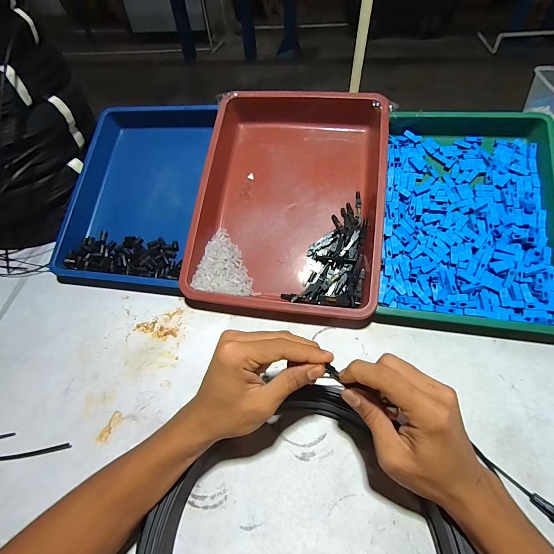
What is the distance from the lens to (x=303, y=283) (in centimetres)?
44.0

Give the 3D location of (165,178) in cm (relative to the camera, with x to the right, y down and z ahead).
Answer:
(-19.8, -17.5, 53.1)

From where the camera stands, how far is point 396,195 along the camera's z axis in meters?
0.44

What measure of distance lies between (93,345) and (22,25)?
1.477 ft

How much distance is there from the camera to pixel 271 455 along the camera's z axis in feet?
1.03

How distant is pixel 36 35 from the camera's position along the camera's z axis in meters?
0.43

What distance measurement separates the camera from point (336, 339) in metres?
0.39

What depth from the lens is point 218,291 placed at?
1.410 ft

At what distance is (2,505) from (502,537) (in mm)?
437

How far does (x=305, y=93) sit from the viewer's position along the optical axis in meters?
0.48

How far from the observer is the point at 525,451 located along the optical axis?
0.30 m

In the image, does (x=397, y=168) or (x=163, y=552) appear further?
(x=397, y=168)

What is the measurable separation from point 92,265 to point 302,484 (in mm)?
424

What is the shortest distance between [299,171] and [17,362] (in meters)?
0.49

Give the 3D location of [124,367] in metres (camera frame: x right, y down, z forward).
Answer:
(-0.196, 0.115, 0.384)

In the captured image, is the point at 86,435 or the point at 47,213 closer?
the point at 86,435

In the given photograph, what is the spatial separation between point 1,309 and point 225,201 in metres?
0.38

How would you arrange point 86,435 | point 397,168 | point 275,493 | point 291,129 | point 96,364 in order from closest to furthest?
point 275,493
point 86,435
point 96,364
point 397,168
point 291,129

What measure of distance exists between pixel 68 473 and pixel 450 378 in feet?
1.42

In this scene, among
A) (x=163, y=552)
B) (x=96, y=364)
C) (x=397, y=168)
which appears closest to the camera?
(x=163, y=552)

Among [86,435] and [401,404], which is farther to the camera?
[86,435]

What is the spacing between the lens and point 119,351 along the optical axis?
0.40 metres

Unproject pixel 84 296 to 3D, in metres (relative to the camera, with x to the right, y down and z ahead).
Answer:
(-0.297, 0.031, 0.462)
